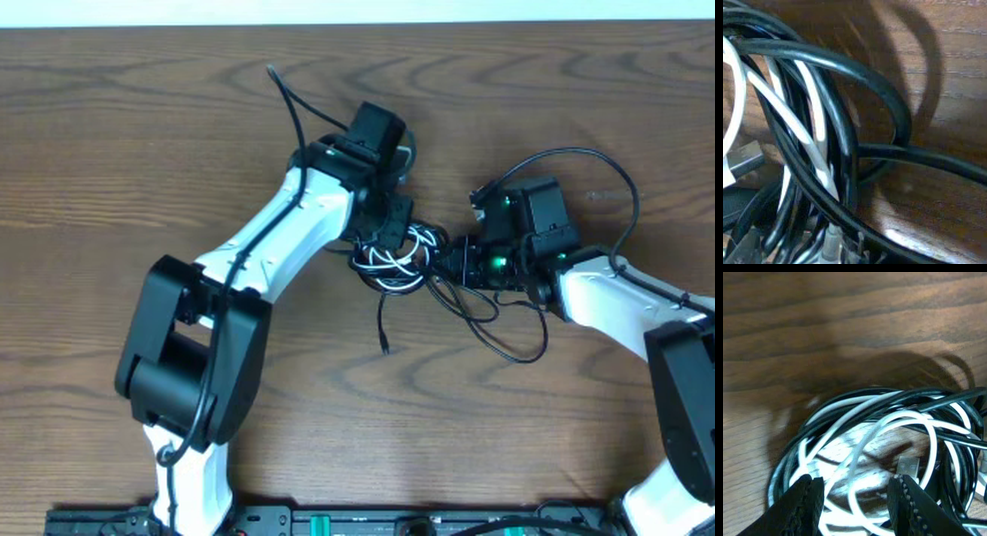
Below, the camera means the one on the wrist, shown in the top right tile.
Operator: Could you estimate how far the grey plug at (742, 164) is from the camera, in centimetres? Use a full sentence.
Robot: From where the picture was taken, the grey plug at (742, 164) is about 12.9 centimetres away.
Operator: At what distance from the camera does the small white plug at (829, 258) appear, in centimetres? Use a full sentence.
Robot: The distance from the camera to the small white plug at (829, 258) is 9.8 centimetres.
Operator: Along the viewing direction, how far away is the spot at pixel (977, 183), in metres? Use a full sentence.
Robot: In this image, the depth of the spot at pixel (977, 183) is roughly 0.101 metres.
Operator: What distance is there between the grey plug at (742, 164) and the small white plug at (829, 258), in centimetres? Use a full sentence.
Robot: The segment joining the grey plug at (742, 164) and the small white plug at (829, 258) has a length of 5.1 centimetres.
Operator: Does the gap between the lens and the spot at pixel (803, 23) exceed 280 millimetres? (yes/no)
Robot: no
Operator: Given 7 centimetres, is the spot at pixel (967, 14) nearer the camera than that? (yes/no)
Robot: no
